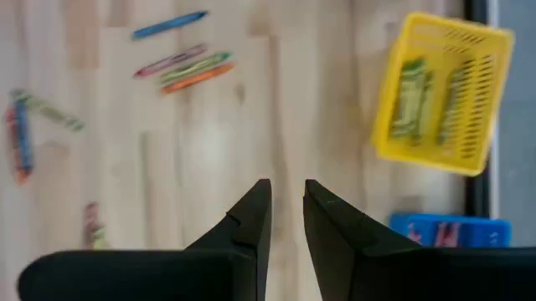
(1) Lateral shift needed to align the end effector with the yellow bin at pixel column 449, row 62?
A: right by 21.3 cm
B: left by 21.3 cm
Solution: A
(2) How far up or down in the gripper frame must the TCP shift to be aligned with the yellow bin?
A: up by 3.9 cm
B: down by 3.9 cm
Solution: A
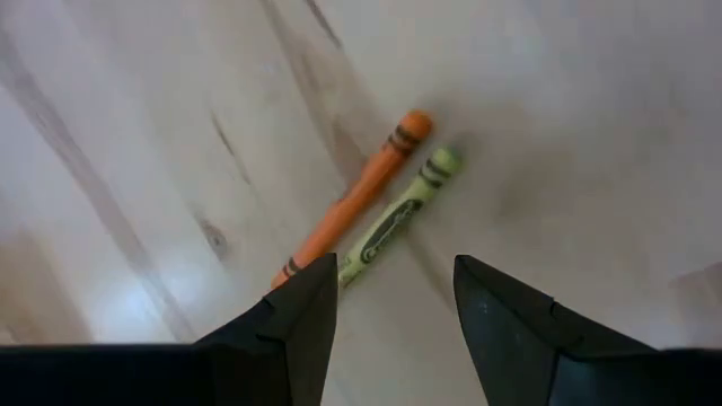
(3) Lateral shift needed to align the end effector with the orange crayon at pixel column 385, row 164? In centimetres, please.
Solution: Left by 0.4 cm.
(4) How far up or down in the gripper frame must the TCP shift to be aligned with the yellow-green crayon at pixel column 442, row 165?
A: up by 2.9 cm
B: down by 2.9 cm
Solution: A
